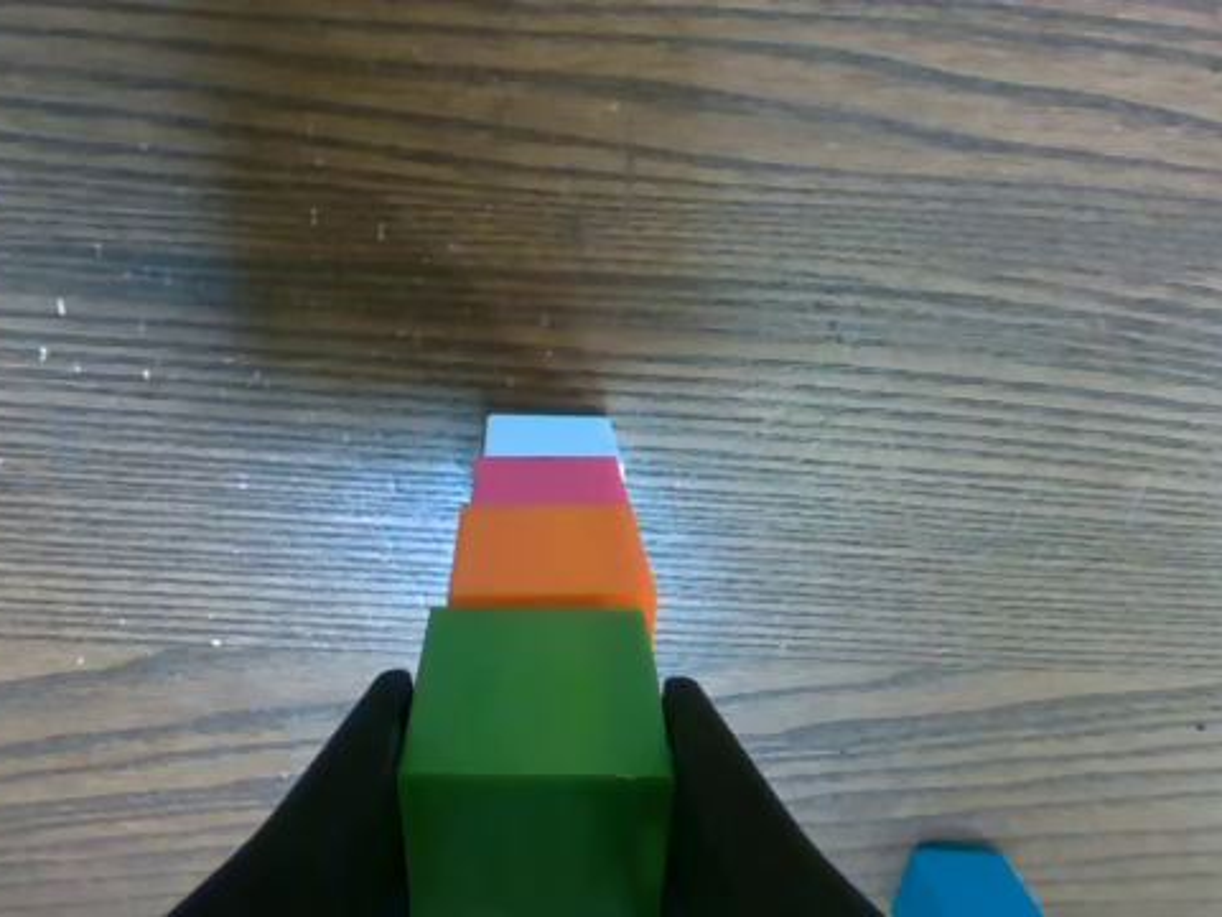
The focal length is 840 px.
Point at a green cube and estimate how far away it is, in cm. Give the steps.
Pixel: (538, 752)
Endpoints: (400, 762), (670, 762)
Size in the image = 670 - 400 = 270 px
Physical size: about 2.5 cm
Depth = focal length * physical size / size in the image = 840 * 2.5 / 270 = 7.8 cm
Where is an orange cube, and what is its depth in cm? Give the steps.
Pixel: (553, 556)
Endpoints: (455, 544), (650, 569)
Size in the image = sqrt((650 - 455)^2 + (569 - 544)^2) = 197 px
Physical size: about 2.6 cm
Depth = focal length * physical size / size in the image = 840 * 2.6 / 197 = 11.1 cm
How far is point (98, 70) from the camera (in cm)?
14.8
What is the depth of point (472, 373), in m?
0.17
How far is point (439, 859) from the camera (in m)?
0.07
